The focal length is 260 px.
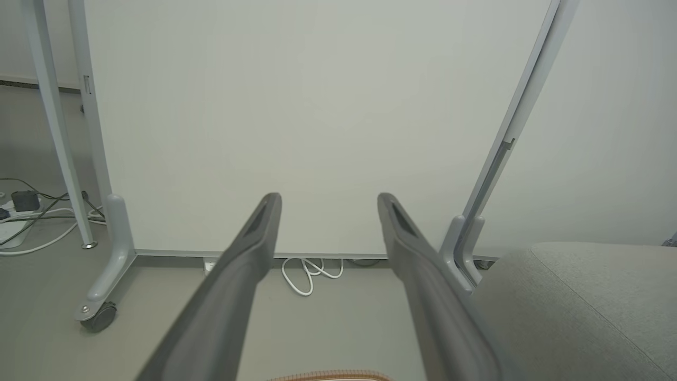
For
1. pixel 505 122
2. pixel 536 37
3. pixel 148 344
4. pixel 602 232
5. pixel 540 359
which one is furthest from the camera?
pixel 602 232

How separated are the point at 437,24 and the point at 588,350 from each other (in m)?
0.659

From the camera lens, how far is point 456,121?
0.676m

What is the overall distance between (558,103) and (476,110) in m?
0.257

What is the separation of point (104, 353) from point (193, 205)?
1.178 feet

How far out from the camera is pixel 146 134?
0.562 metres

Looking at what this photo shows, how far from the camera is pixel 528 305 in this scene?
47.7 cm

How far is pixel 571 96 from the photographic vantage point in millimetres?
695

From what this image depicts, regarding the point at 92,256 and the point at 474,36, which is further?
the point at 92,256

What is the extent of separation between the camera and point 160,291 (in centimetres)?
67.0

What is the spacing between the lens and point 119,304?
2.021 feet

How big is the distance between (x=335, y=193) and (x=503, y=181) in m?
0.529

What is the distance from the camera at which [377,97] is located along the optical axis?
61.3 cm

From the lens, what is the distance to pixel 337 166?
67.5 cm

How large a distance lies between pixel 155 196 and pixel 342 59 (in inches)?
21.94

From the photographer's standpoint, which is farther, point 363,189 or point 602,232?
point 602,232

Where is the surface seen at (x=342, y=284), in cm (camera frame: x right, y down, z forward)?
(1.2, 31.9, 80.1)

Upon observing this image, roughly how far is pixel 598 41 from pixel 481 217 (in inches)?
22.35

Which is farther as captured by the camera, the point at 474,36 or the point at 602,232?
the point at 602,232

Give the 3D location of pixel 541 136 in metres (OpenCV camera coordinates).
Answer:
(0.593, -0.134, 0.741)

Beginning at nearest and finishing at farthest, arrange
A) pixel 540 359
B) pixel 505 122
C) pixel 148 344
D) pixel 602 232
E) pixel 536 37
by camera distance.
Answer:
pixel 540 359 < pixel 148 344 < pixel 536 37 < pixel 505 122 < pixel 602 232

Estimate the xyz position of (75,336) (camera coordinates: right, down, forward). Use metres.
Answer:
(-0.581, 0.340, 0.527)

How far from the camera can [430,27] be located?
562mm
